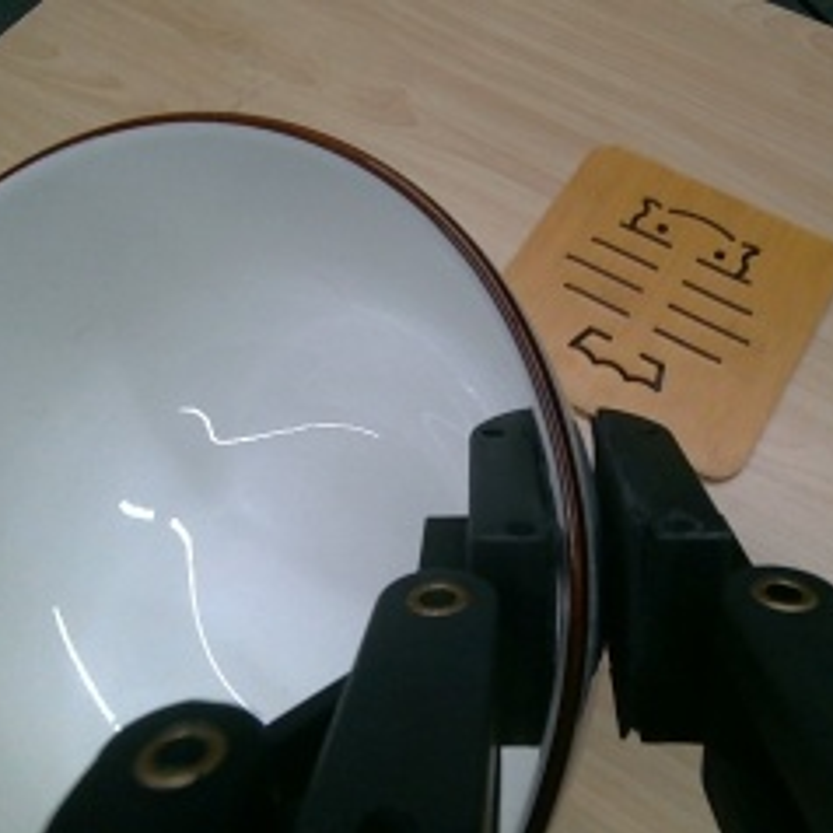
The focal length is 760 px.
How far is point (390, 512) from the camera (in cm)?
16.5
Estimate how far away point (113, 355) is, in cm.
16.9
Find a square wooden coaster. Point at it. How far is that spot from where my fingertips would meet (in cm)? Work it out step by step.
Where the fingertips would meet: at (562, 463), depth ≈ 11.2 cm
Square wooden coaster: at (680, 295), depth ≈ 36.2 cm
Ahead = object depth - fingertip depth = 36.2 - 11.2 = 25.0 cm
Right of the fingertips ≈ 7.6 cm
Down from the fingertips ≈ -6.5 cm
Straight-line distance = sqrt(ahead^2 + right^2 + down^2) = sqrt(25.0^2 + 7.6^2 + (-6.5)^2) = 26.9 cm
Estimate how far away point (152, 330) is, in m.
0.167
